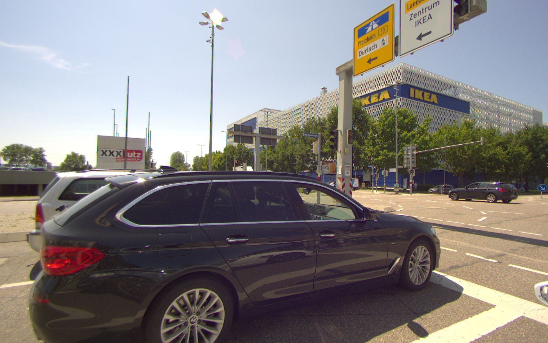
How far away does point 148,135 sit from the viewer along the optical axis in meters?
52.0

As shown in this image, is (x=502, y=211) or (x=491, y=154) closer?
(x=502, y=211)

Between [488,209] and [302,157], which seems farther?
[302,157]

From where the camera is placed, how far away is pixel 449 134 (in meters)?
50.8

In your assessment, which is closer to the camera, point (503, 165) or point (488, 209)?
point (488, 209)

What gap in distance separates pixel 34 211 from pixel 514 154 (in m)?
71.8

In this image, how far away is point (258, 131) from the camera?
29.0 m

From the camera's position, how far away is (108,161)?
32605 mm

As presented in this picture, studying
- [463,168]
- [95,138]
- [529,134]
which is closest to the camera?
[95,138]

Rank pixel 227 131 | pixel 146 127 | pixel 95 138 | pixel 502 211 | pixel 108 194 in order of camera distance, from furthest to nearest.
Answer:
pixel 146 127, pixel 95 138, pixel 227 131, pixel 502 211, pixel 108 194

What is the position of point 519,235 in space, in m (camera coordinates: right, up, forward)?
(6.16, -1.50, 7.12)

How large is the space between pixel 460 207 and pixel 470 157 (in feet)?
149

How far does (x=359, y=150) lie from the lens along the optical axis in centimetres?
5804

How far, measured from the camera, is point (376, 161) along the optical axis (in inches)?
2015

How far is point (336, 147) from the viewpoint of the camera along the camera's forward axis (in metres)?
11.4

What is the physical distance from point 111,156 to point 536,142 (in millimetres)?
89237

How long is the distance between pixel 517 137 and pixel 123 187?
289ft

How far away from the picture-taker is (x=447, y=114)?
7790cm

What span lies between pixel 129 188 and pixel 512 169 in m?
82.3

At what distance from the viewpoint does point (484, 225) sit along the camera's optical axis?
8.42 metres

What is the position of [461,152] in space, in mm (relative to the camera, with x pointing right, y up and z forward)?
(33705, 3665, 51066)

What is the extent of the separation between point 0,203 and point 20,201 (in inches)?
46.9

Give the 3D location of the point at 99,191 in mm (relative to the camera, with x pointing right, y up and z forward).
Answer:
(-1416, -140, 2256)
